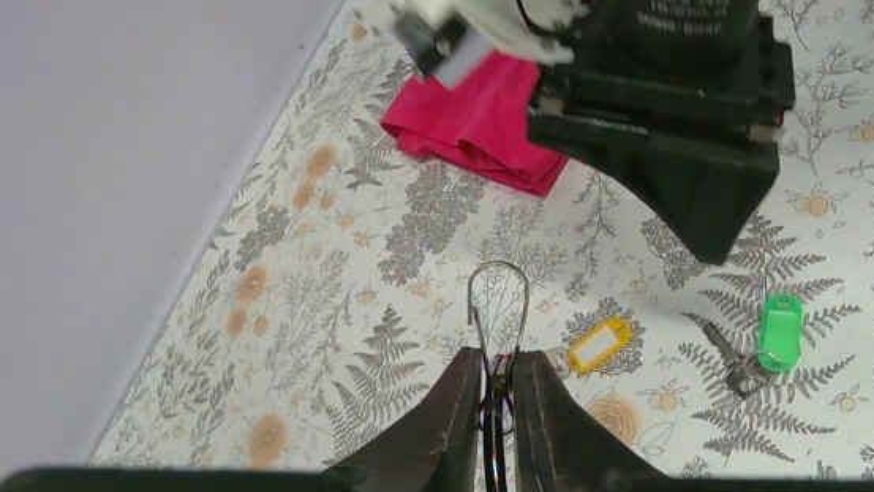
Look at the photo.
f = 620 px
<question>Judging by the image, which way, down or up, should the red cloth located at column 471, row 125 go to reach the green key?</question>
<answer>Down.</answer>
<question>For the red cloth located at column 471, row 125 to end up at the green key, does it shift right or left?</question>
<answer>Right.</answer>
